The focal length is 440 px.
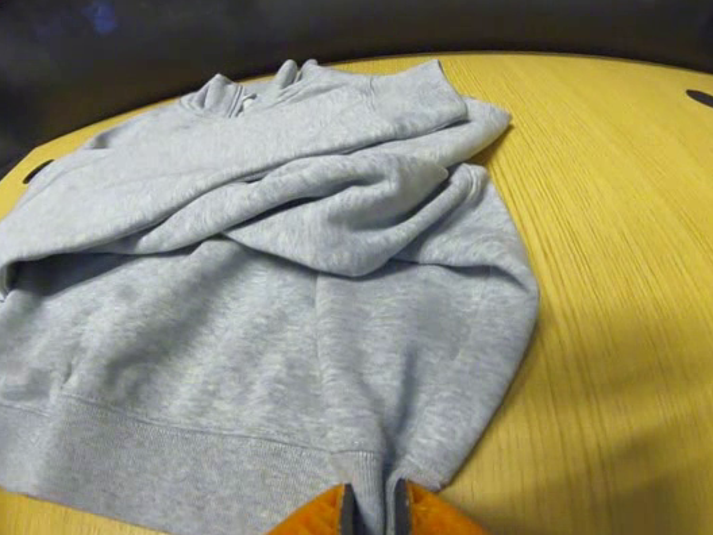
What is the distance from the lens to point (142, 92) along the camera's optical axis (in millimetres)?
538

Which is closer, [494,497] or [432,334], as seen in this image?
[494,497]

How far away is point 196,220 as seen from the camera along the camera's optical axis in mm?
232

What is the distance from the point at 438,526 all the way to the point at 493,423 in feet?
0.190

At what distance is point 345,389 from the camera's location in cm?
15.9

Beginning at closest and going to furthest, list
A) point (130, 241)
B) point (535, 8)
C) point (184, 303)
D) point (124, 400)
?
point (124, 400) → point (184, 303) → point (130, 241) → point (535, 8)

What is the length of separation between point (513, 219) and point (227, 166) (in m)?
0.176

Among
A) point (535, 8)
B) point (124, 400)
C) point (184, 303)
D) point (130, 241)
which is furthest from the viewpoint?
point (535, 8)

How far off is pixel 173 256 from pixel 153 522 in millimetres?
166

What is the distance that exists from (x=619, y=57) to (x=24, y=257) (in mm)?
719

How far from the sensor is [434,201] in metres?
0.215

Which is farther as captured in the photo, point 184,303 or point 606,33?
point 606,33

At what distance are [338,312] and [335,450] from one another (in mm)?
69

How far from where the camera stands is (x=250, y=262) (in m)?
0.228

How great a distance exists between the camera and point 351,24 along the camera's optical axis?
472 mm

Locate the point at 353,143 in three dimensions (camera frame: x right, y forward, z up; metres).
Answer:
(-0.003, 0.254, 0.086)

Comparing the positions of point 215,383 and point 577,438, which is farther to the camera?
point 215,383

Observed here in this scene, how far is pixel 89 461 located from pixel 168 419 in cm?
4.9

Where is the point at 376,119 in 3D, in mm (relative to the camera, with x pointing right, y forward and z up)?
(12, 267, 110)

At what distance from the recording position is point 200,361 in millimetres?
189

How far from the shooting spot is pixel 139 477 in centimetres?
14.8

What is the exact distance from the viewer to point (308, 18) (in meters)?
0.463

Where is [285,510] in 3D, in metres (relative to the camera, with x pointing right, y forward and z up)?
(-0.027, 0.133, -0.099)
